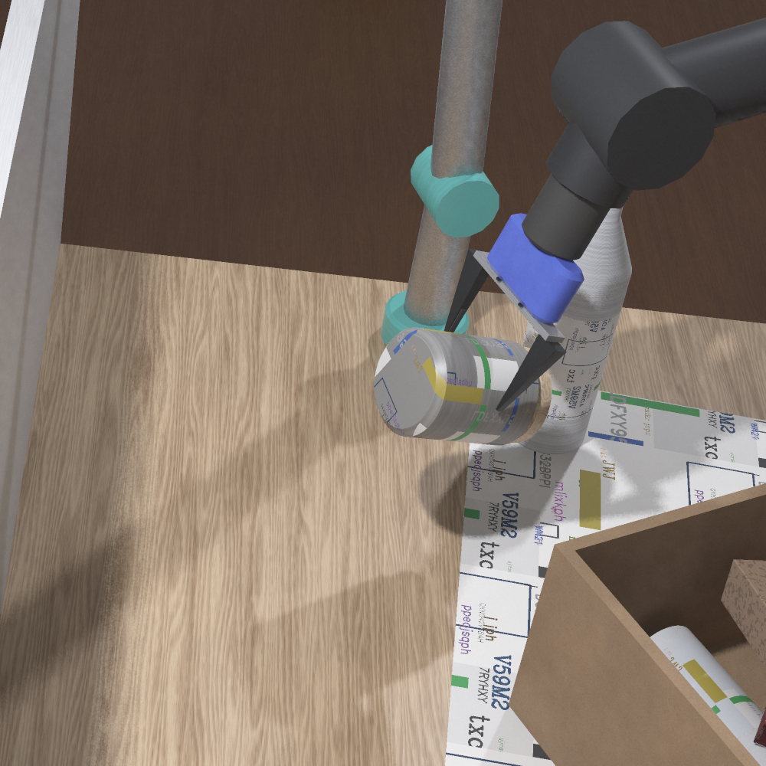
Would the jar located at <456, 388> be more than 3.7 metres from the camera in this shot? True or false?
False.
Of the point at <429, 253> and the point at <263, 672>, which is a longer way from the camera?
The point at <429, 253>.
which is nearer, the point at <658, 231> or the point at <619, 713>
The point at <619, 713>.
What is the depth value of the point at <180, 577>?
Around 1.65 metres.
Which has more distance from the camera: the point at <78, 146> or the point at <626, 323>?
The point at <78, 146>.
need distance the jar located at <456, 388> to the point at <658, 231>
Around 2.38 metres.
what is distance between the point at <619, 713> and the point at <263, 672>
Around 0.29 metres.
